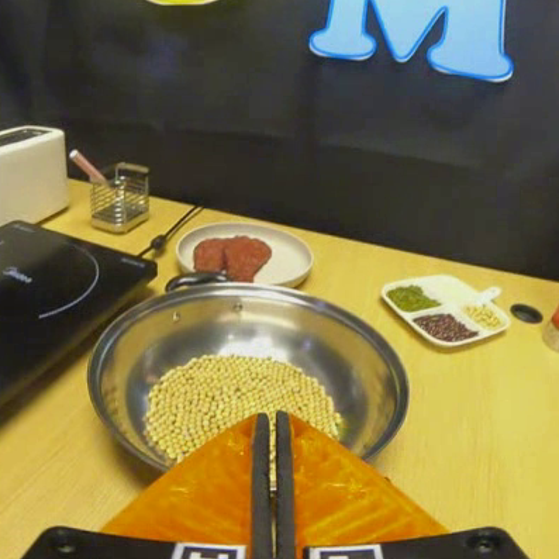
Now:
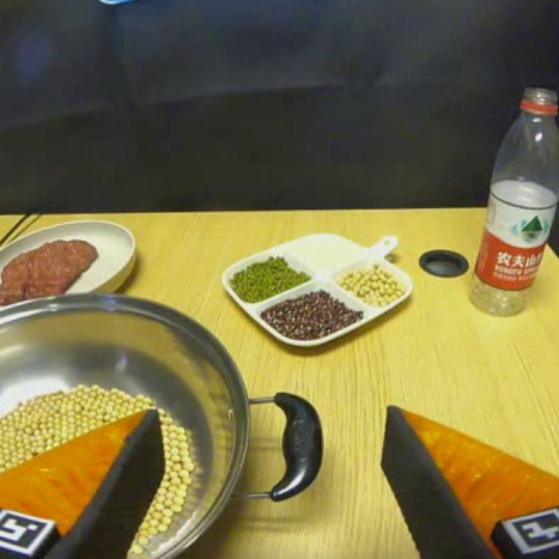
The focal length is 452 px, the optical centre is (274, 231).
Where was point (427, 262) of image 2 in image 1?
[515, 310]
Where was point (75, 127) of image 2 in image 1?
[257, 146]
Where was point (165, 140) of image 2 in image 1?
[333, 176]
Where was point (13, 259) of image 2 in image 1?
[202, 242]
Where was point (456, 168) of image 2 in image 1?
[538, 248]
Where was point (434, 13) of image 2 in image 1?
out of view
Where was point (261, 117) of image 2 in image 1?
[414, 177]
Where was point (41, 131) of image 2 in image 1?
[224, 141]
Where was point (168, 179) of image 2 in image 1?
[324, 207]
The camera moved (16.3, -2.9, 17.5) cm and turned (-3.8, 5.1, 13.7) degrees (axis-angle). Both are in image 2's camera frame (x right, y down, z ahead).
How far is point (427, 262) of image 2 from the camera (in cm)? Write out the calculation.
In image 1: (515, 310)
Lens distortion: too large to triangulate
Estimated depth: about 49.6 cm
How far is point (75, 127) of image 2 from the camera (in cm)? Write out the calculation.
In image 1: (257, 146)
Lens distortion: too large to triangulate
Estimated depth: about 66.5 cm
